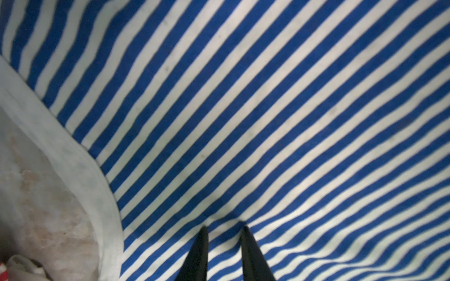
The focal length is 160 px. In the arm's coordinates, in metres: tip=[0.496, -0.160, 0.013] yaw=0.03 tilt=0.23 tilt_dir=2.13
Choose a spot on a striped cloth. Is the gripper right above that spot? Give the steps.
Striped cloth: pixel (266, 114)
Where the gripper would land: (221, 228)
Error right in the image ≈ 0.022 m
Error up in the image ≈ 0.066 m
Image right, in the arm's axes = (cos(yaw), sin(yaw)) = (cos(0.03), sin(0.03)) = (1.000, 0.030)
Image up, in the arm's axes = (-sin(yaw), cos(yaw)) = (-0.030, 1.000)
Move = error right × image right + error up × image up = 0.022 × (1.000, 0.030) + 0.066 × (-0.030, 1.000) = (0.020, 0.067) m
Target = tip + move = (0.496, -0.160) + (0.020, 0.067) = (0.516, -0.093) m
Distance to move = √(0.020² + 0.067²) = 0.070 m
Lined up (within 0.02 m)? 0.070 ≥ 0.02, so no
